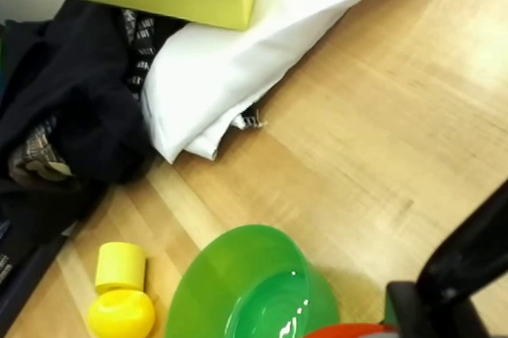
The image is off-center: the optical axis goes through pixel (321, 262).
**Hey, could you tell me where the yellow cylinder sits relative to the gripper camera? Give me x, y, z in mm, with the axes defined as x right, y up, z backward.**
(-157, -6, -491)

